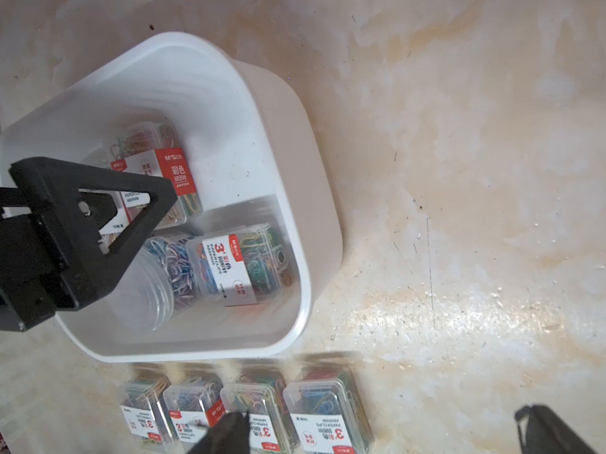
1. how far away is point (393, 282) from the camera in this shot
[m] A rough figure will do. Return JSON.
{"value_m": 0.23}
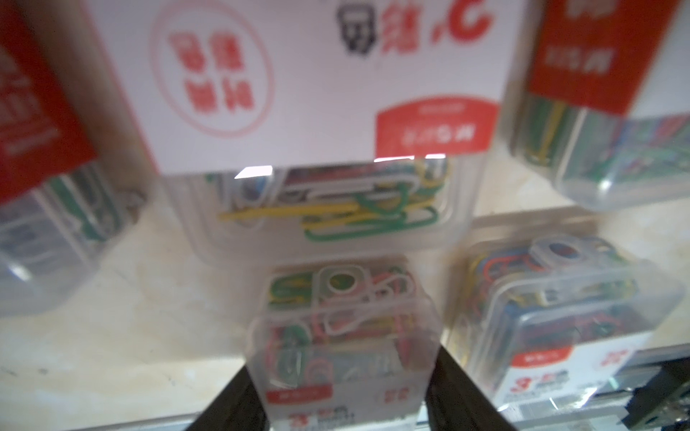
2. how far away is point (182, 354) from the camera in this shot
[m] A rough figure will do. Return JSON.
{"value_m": 0.09}
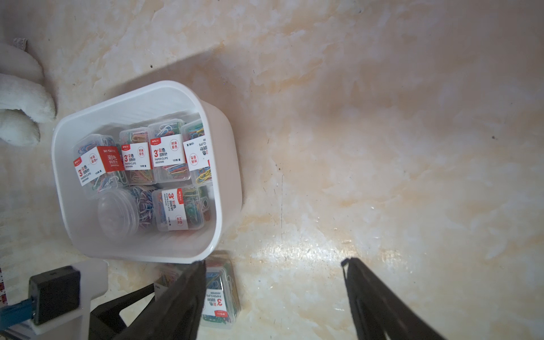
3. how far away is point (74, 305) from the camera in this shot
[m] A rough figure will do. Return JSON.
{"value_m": 0.17}
